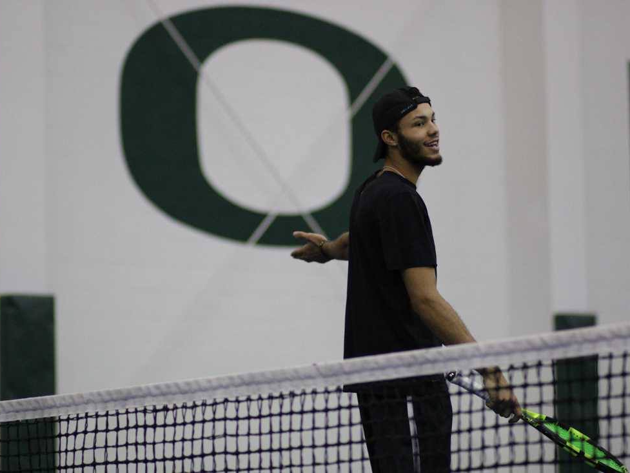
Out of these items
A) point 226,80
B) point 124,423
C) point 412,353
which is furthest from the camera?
point 226,80

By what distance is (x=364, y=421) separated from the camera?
6.31m

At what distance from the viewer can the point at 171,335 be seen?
14.7 m

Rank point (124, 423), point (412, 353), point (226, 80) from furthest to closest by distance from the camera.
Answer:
point (226, 80), point (124, 423), point (412, 353)

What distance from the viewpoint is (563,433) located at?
6590 mm

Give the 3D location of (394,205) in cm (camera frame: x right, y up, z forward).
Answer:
(22, 9, 611)

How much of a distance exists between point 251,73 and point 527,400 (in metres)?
3.95

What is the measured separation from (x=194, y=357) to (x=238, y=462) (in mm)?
8124

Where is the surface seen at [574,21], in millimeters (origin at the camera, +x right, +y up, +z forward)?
(2169, 1797, 18370)

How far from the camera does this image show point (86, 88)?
1419 cm

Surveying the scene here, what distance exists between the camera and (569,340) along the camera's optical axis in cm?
563

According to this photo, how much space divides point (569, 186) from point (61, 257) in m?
5.71

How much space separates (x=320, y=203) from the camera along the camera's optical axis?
16.1 m

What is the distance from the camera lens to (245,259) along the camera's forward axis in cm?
1545

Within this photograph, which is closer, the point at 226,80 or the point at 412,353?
the point at 412,353

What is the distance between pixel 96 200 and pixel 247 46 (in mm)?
2126

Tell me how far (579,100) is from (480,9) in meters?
1.13

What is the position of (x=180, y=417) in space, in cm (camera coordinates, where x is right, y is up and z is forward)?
(-76, -103, 1248)

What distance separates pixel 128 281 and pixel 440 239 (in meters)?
3.68

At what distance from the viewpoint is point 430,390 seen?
6146mm

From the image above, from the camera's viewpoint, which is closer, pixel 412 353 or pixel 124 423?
pixel 412 353

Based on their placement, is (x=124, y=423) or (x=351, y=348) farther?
(x=124, y=423)

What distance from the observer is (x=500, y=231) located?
58.9 ft
